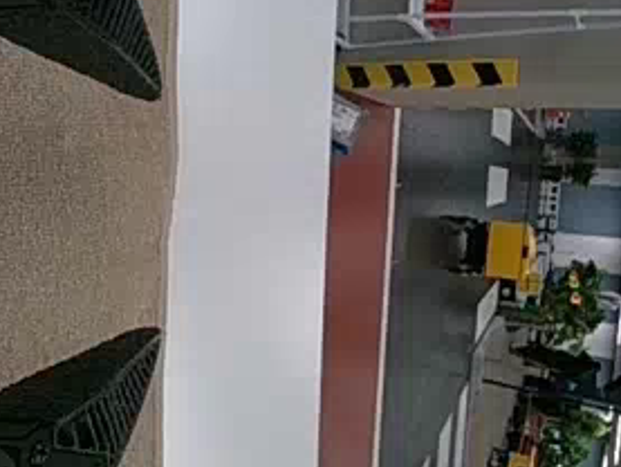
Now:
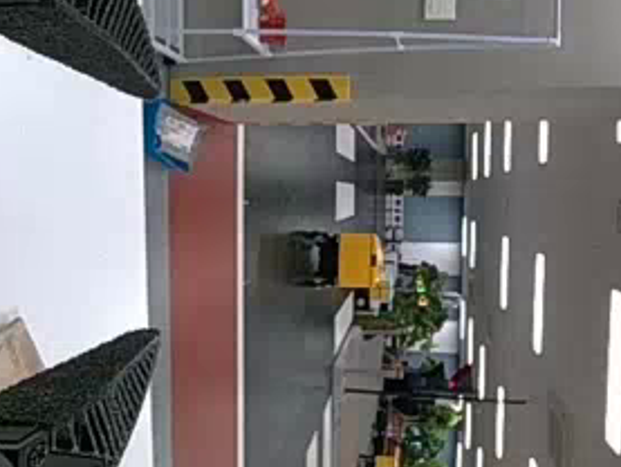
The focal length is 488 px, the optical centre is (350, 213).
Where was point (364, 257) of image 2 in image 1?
[515, 247]
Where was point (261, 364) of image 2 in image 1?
[402, 345]
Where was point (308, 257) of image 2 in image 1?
[455, 242]
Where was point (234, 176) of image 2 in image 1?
[388, 159]
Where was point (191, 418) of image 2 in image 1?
[336, 387]
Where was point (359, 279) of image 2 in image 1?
[508, 270]
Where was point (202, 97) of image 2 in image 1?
[364, 82]
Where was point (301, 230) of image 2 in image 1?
[450, 214]
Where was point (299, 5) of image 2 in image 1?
out of view
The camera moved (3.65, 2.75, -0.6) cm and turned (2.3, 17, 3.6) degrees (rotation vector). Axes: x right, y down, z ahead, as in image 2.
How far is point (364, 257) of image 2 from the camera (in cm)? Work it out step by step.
Match in image 1: (515, 247)
Lens distortion: small
With the camera's turn undone = (515, 247) rotated by (-2.3, -17, -3.6) degrees = (367, 259)
Disparity in x = 367 - 364 = 3 px, too small to triangulate
Depth by eye: about 482.5 cm
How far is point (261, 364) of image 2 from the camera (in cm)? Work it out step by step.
Match in image 1: (402, 345)
Lens distortion: small
With the camera's turn undone = (402, 345) rotated by (-2.3, -17, -3.6) degrees = (265, 369)
Disparity in y = 369 - 364 = 5 px, too small to triangulate
Depth by eye: about 353.3 cm
